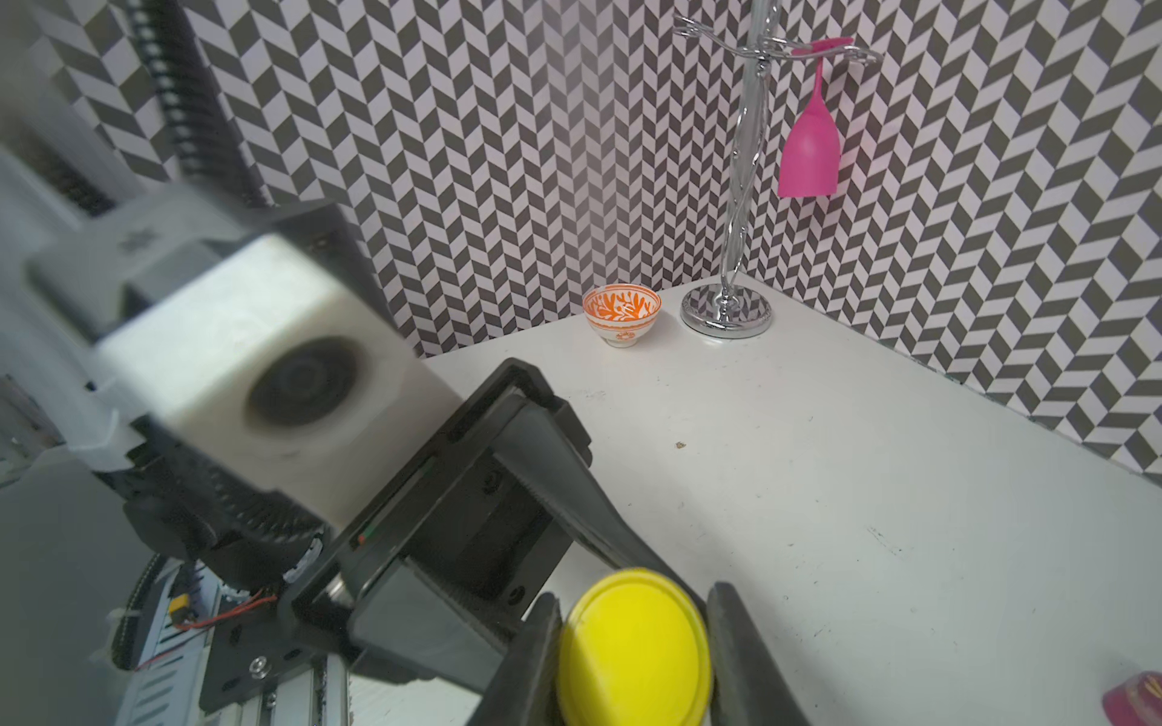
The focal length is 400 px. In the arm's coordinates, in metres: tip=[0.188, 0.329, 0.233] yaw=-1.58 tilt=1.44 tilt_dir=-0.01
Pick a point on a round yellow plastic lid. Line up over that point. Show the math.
Round yellow plastic lid: at (631, 648)
Spot straight below the gripper: (616, 610)
Gap right in the image ~ 0.003 m
Gap up in the image ~ -0.010 m
Image right, in the arm's axes = (cos(yaw), sin(yaw)) = (cos(-1.58), sin(-1.58)) = (-0.009, -1.000)
Image up, in the arm's axes = (-sin(yaw), cos(yaw)) = (1.000, -0.009)
Move = gap right * image right + gap up * image up = 0.003 * (-0.009, -1.000) + (-0.010) * (1.000, -0.009) = (-0.010, -0.003) m
New position = tip + move = (0.188, 0.329) + (-0.010, -0.003) = (0.178, 0.326) m
Distance to move = sqrt((-0.010)**2 + (-0.003)**2) = 0.010 m
Lined up before moving (within 0.02 m)? 0.010 < 0.02, so yes
